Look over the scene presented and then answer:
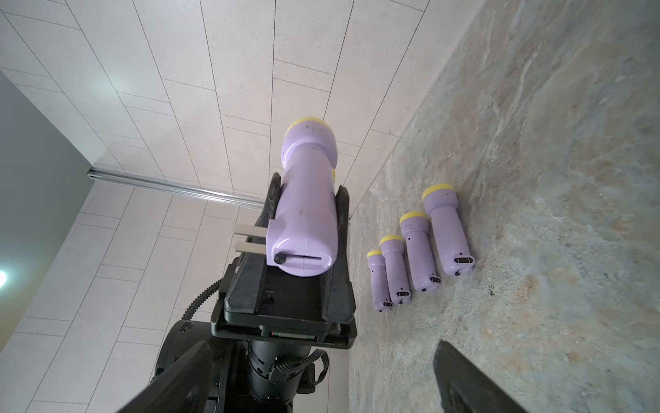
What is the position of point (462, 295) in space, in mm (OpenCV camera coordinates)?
(197, 98, 319)

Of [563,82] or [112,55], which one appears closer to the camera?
[563,82]

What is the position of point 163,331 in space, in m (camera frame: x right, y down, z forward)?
(-0.450, 0.301, 0.668)

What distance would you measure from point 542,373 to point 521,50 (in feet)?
1.106

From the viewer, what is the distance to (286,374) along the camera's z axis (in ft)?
0.622

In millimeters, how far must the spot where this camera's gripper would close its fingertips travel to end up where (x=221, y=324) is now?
96

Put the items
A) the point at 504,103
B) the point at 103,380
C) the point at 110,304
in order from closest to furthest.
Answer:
the point at 504,103 → the point at 103,380 → the point at 110,304

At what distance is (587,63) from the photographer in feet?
0.711

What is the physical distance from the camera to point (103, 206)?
76.5 centimetres

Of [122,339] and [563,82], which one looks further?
[122,339]

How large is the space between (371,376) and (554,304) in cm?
44.8

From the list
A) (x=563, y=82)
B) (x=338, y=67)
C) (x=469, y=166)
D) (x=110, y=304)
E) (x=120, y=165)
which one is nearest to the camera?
(x=563, y=82)

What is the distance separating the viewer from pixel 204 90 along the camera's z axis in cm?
52.8

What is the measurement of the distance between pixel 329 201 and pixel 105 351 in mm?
832

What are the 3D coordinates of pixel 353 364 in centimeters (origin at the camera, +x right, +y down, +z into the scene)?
(9.9, 39.2, 67.1)

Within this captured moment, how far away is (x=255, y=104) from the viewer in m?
0.549

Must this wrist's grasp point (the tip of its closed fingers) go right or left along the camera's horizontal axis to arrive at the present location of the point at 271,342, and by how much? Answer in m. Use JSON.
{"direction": "left", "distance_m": 0.034}

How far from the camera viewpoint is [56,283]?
66.0 cm

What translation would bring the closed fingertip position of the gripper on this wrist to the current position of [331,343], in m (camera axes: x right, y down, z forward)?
(0.008, 0.034, 0.073)

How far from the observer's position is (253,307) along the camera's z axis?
149mm

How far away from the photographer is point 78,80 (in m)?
0.528

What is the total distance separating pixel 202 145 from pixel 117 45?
0.808 ft

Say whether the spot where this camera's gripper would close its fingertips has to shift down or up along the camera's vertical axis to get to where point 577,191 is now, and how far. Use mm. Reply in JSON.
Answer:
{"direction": "up", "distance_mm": 74}

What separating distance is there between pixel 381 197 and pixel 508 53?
1.246 ft

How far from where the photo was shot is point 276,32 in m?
0.428

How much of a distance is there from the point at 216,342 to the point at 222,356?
16mm

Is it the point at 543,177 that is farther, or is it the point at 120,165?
the point at 120,165
